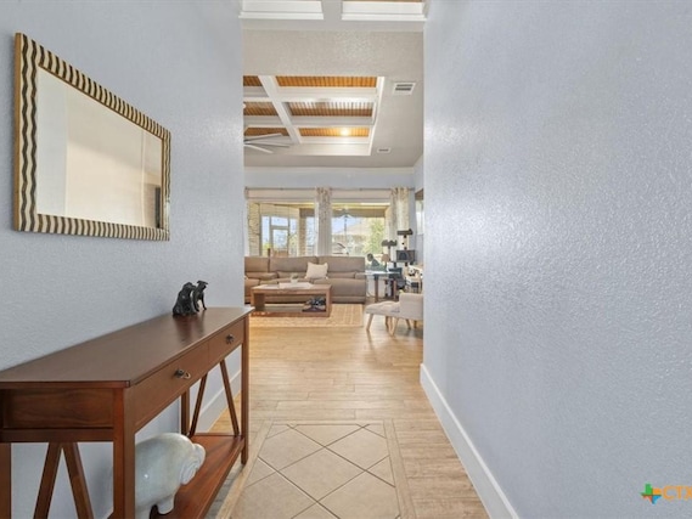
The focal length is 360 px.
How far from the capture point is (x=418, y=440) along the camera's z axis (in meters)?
2.10

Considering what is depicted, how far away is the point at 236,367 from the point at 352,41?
291 centimetres

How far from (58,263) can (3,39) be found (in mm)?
614

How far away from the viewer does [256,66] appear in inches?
141

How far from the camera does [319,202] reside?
795 centimetres

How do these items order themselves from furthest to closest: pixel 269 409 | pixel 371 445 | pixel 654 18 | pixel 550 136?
pixel 269 409
pixel 371 445
pixel 550 136
pixel 654 18

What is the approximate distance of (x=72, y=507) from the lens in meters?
1.24

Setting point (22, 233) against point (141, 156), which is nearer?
point (22, 233)

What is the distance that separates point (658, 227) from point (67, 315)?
5.32ft

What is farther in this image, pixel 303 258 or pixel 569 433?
pixel 303 258

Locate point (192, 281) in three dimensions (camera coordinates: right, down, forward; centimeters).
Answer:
(-89, 13, 212)

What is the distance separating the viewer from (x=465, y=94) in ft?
6.12

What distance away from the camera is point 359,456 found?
1.98 meters

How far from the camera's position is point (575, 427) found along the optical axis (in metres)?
0.98

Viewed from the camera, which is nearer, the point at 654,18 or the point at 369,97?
the point at 654,18

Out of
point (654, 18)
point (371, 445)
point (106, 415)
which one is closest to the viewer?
point (654, 18)

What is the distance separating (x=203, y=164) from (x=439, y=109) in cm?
157

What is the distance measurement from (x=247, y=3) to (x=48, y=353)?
2.92m

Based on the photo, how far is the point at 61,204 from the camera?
1.15 metres

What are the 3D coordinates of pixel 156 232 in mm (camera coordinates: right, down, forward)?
(-876, -124, 1693)

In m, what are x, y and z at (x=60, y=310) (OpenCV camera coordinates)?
(-0.90, 0.16, 1.16)

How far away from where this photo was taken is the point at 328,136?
647 cm

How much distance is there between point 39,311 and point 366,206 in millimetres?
7481
